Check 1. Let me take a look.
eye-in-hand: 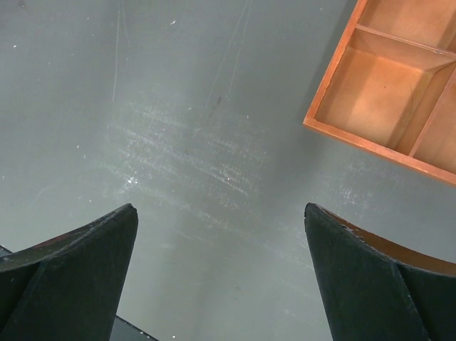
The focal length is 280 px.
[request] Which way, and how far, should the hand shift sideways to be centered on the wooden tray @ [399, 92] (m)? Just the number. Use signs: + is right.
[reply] 0.166
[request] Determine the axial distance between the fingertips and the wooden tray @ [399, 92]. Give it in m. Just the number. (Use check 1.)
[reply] 0.143
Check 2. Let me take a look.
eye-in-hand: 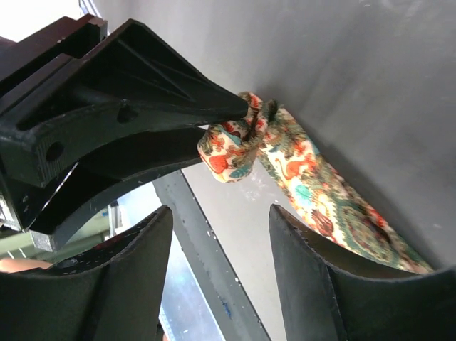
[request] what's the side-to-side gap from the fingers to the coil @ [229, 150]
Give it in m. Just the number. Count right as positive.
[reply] 0.005
